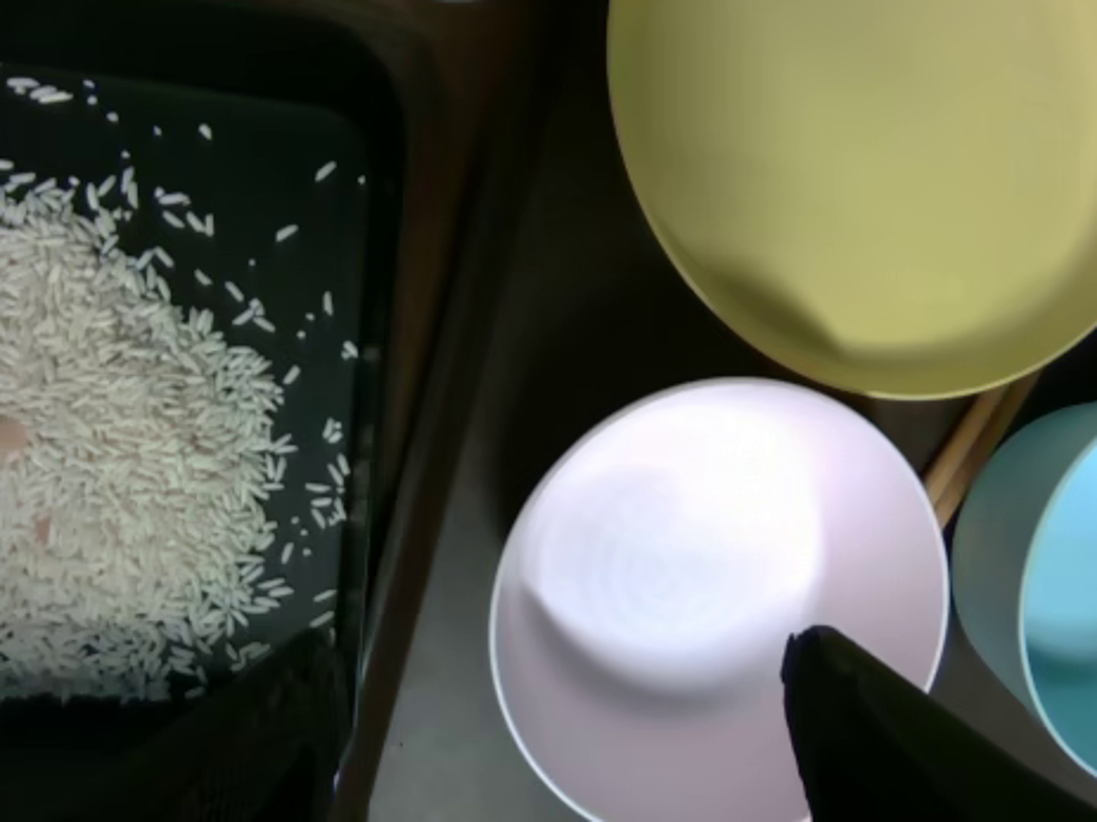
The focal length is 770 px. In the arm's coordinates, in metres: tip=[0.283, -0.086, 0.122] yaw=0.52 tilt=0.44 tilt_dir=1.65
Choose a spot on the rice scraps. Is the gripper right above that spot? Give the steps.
Rice scraps: pixel (36, 491)
Spot straight below the gripper: (466, 484)
Error right in the image ~ -0.112 m
Error up in the image ~ 0.000 m
Image right, in the arm's axes = (cos(yaw), sin(yaw)) = (cos(0.52), sin(0.52)) = (0.868, 0.497)
Image up, in the arm's axes = (-sin(yaw), cos(yaw)) = (-0.497, 0.868)
Move = error right * image right + error up * image up = -0.112 * (0.868, 0.497) + 0.000 * (-0.497, 0.868) = (-0.097, -0.056) m
Goal = tip + move = (0.283, -0.086) + (-0.097, -0.056) = (0.186, -0.142) m
Length of the move = sqrt((-0.097)**2 + (-0.056)**2) = 0.112 m
Lined up (within 0.02 m)? 0.112 >= 0.02, so no
